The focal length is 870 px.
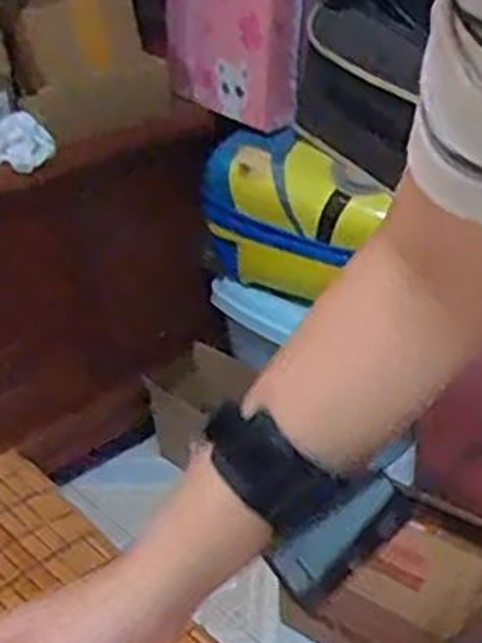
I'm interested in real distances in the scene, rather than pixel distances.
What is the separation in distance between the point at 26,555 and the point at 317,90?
0.78 meters

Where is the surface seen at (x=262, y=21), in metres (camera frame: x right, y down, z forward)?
(0.035, -0.417, 1.321)

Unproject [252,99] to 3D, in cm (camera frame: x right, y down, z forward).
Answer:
(2.0, -32.1, 135.6)

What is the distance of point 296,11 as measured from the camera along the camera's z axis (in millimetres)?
1308

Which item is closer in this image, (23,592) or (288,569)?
(288,569)

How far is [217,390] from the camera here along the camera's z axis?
5.247 ft

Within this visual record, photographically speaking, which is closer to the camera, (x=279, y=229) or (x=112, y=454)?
(x=279, y=229)

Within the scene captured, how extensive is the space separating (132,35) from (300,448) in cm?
105.1

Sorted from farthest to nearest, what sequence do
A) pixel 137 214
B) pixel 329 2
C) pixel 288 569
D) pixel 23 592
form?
pixel 137 214 > pixel 329 2 > pixel 23 592 > pixel 288 569

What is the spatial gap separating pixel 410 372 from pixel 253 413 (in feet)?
0.25

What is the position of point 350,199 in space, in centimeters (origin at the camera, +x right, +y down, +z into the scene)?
(15.6, -16.7, 125.5)

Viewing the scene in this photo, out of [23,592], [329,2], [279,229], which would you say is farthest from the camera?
[279,229]

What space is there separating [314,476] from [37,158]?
97.1cm

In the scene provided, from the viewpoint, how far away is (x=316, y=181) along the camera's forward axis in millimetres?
1259

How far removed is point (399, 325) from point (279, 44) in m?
1.01

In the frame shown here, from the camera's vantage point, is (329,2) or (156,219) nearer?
(329,2)

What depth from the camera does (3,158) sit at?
126.0 cm

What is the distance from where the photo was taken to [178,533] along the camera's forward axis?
16.26 inches

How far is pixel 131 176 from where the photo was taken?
4.674 feet

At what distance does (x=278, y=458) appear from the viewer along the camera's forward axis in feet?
1.33

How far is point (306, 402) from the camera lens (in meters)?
0.41

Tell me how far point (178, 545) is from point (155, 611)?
3.4 cm

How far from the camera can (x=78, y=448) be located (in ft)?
5.09
